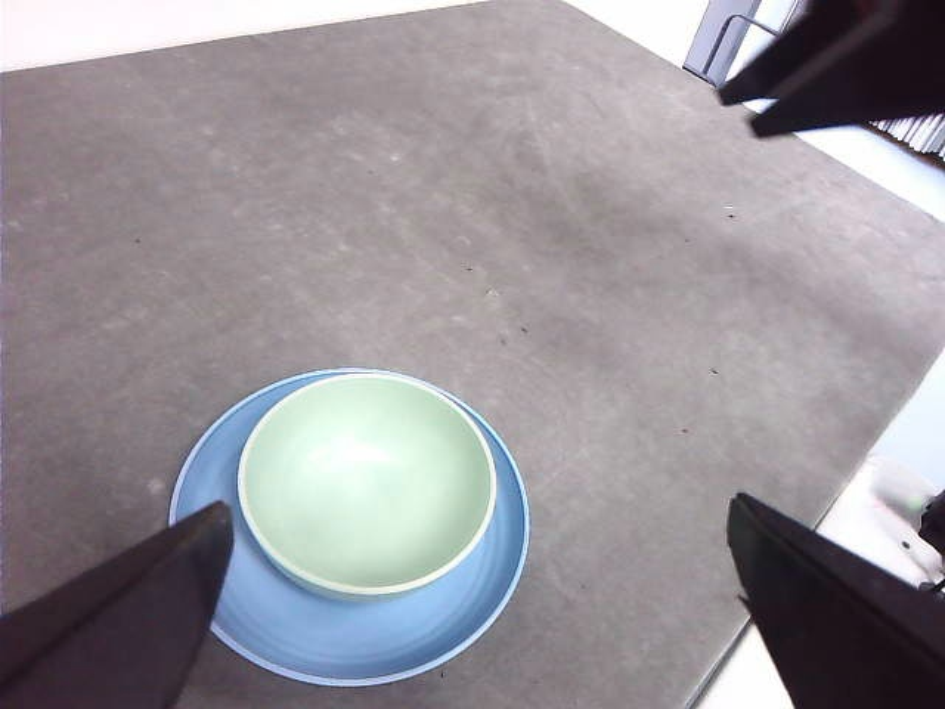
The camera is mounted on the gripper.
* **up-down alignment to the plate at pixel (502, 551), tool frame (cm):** down 16.7
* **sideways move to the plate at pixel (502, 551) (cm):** right 1.0
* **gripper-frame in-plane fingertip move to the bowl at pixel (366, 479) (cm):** left 7.3, then down 14.5
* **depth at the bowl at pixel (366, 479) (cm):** 41.4
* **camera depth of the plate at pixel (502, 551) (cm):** 38.1
